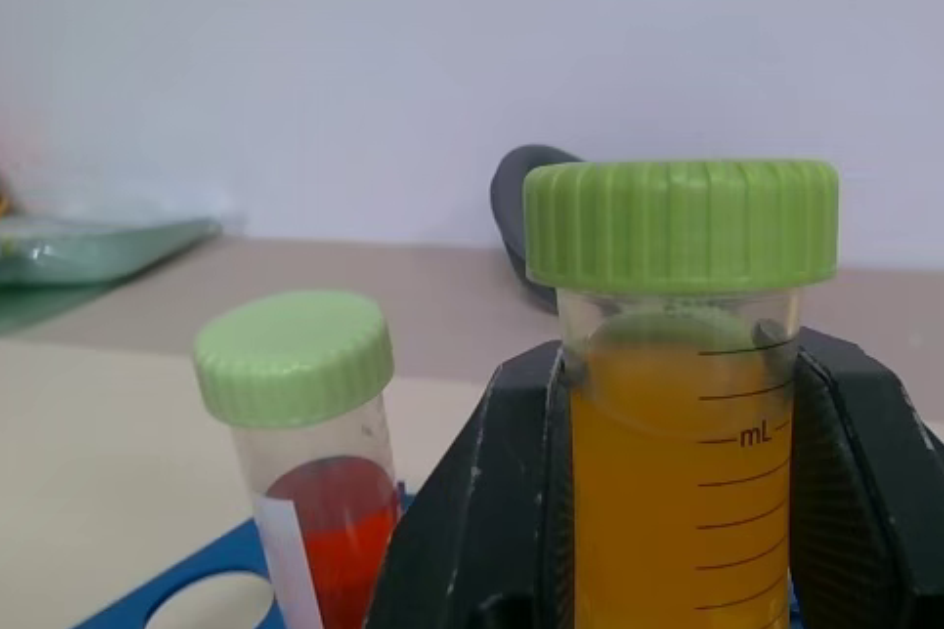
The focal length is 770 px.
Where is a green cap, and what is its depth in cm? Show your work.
Pixel: (294, 358)
Opposite edges: (197, 377), (390, 342)
Size in pixels = √((390 − 197)² + (377 − 342)²) = 196 px
Real size ≈ 3.5 cm
Depth = focal length × real size / size in pixels = 770 × 3.5 / 196 = 13.8 cm
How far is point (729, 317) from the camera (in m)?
0.07
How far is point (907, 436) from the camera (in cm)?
6.9
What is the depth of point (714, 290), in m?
0.07
